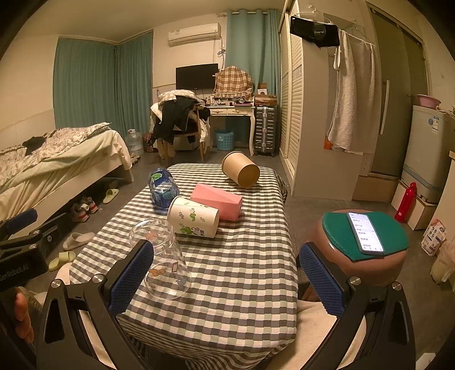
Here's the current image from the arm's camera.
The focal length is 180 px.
Question: Reading this photo right to left, which comes first, the phone or the white paper cup near 190,217?
Answer: The phone.

Question: Hooking the phone and towing it rightward across the picture would take it which way, away from the centre or toward the centre?
Answer: Away from the centre.

Question: A curtain is lowered over the photo from its top edge. Which of the phone or the brown paper cup near 237,166 gets covered first?
Answer: The brown paper cup.

